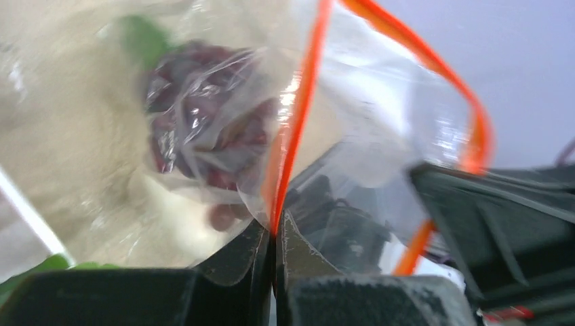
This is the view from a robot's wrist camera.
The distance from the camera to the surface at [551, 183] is 5.9in.
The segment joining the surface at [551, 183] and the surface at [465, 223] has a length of 2.0in.
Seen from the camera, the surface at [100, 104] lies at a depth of 10.0in.
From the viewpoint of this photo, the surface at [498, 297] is 5.9in away.
